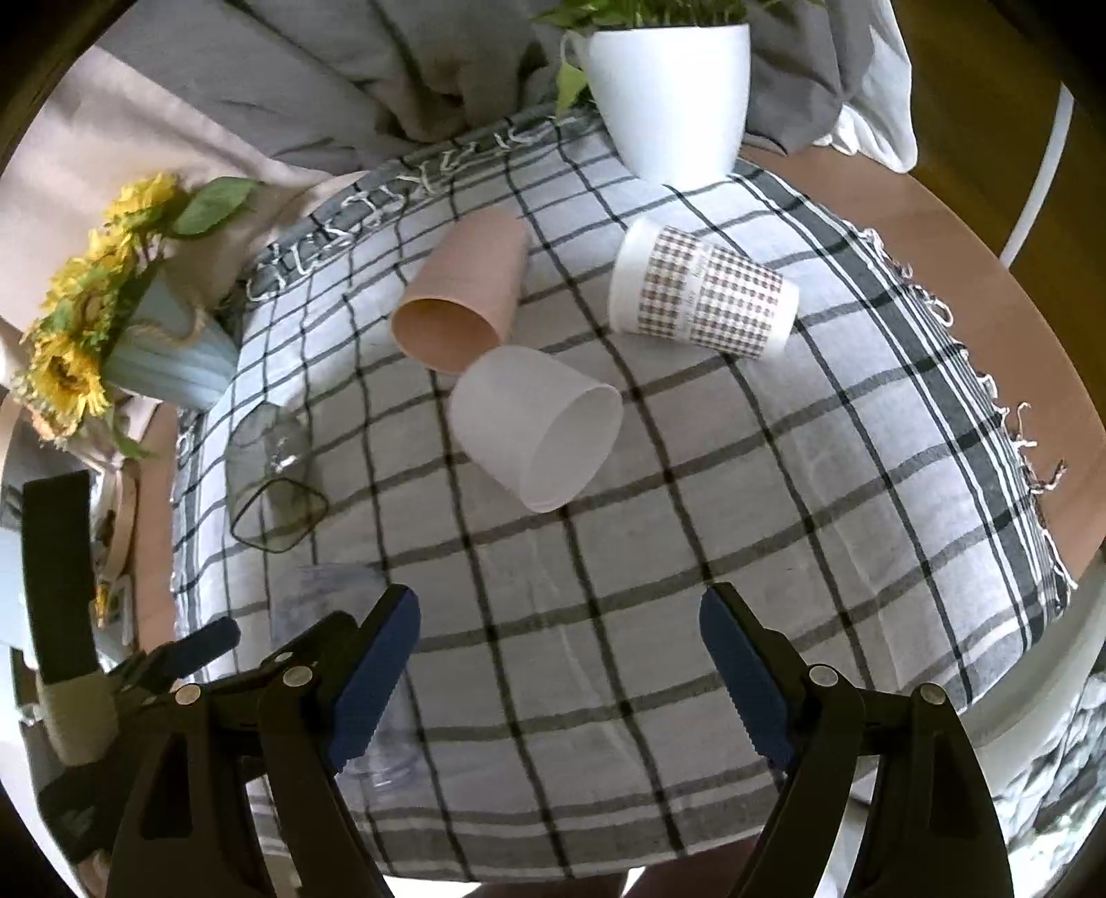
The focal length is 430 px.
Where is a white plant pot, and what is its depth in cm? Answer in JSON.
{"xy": [677, 135], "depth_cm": 24.2}
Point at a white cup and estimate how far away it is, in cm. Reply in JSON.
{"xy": [536, 422], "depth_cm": 17.1}
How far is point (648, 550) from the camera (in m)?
0.20
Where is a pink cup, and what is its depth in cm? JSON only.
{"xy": [470, 275], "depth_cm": 21.9}
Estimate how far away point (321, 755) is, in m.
0.05
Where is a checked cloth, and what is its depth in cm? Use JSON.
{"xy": [847, 478], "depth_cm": 18.8}
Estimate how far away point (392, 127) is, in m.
0.31
